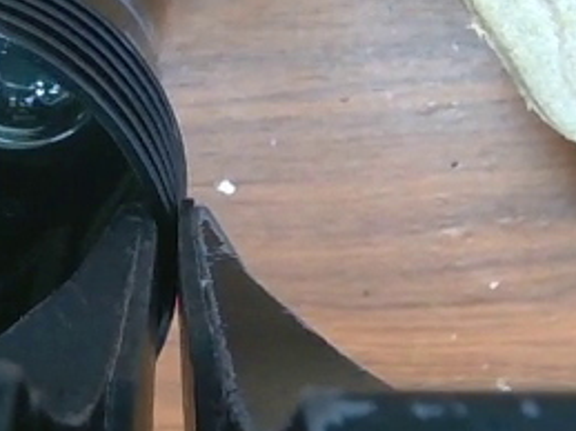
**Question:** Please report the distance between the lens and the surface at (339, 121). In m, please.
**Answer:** ~0.265 m

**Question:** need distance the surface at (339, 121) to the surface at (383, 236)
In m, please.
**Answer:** ~0.043 m

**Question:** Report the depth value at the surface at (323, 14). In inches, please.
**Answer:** ~9.7 in

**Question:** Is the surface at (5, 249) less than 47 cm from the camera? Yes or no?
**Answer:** yes

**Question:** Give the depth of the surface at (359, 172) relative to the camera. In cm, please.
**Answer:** ~27.4 cm

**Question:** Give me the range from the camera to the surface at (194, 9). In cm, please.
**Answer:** ~24.4 cm

